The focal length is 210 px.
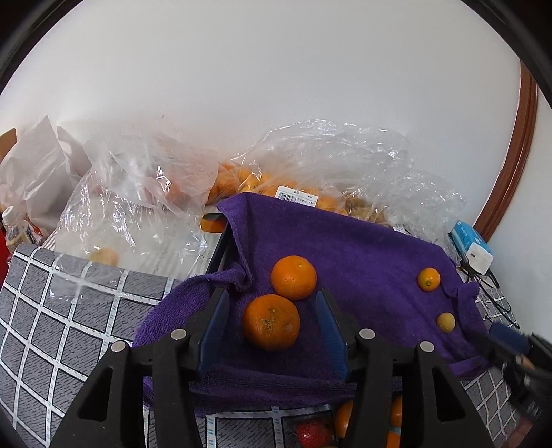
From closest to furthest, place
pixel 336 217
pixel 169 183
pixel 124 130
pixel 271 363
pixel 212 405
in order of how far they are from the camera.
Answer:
pixel 212 405
pixel 271 363
pixel 169 183
pixel 336 217
pixel 124 130

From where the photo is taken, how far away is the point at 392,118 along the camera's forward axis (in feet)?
0.98

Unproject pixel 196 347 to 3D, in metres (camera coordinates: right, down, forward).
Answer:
(-0.028, 0.040, 0.067)

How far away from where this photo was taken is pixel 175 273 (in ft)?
0.56

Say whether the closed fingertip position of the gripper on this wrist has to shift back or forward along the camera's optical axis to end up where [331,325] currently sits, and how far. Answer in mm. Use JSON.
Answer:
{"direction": "back", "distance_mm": 45}

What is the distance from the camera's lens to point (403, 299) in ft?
0.68

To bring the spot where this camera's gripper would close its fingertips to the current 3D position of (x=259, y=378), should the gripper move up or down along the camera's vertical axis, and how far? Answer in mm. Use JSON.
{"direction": "down", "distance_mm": 39}

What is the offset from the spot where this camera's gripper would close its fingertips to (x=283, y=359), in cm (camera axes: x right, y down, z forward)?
(0.7, 5.2, 0.3)

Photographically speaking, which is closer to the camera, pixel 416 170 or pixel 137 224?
pixel 137 224

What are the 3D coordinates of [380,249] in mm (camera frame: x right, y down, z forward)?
(147, 16, 268)

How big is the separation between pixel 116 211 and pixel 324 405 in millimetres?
253

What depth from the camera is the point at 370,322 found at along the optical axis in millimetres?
176

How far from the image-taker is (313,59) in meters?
0.24

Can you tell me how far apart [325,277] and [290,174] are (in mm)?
165

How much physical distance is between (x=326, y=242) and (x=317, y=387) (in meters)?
0.18

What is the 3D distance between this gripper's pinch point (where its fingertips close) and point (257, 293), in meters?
0.05

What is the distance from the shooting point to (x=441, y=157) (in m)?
0.34

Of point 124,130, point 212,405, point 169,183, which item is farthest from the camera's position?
point 124,130

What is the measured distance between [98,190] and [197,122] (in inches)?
8.23

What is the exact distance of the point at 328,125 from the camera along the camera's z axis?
27.1cm

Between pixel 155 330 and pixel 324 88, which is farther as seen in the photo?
pixel 324 88

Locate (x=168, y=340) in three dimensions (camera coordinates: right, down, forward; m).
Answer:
(-0.040, 0.039, 0.067)

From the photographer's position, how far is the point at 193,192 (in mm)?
211

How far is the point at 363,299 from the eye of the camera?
0.20 meters

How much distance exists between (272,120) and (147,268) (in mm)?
287

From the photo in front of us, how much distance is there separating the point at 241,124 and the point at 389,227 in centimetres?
28.6

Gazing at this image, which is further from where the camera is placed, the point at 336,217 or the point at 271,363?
the point at 336,217
